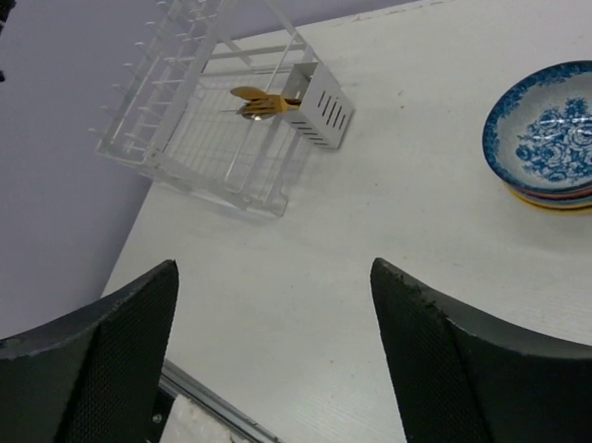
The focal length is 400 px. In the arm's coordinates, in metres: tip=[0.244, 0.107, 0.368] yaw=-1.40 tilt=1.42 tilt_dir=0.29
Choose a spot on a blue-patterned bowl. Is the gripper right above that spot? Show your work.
Blue-patterned bowl: at (542, 127)
Where the gripper would land: (484, 362)
Error right in the image: about 0.114 m
Error up in the image: about 0.190 m
Image right, in the arm's axes = (cos(yaw), sin(yaw)) = (cos(-1.40), sin(-1.40)) = (0.170, -0.985)
Image up, in the arm's axes = (-sin(yaw), cos(yaw)) = (0.985, 0.170)
Move = error right * image right + error up * image up = 0.114 * (0.170, -0.985) + 0.190 * (0.985, 0.170) = (0.207, -0.080) m
Goal = tip + move = (0.244, 0.107) + (0.207, -0.080) = (0.451, 0.027) m
Distance to move = sqrt(0.207^2 + (-0.080)^2) = 0.222 m
Lined up (within 0.02 m)? 0.222 >= 0.02, so no
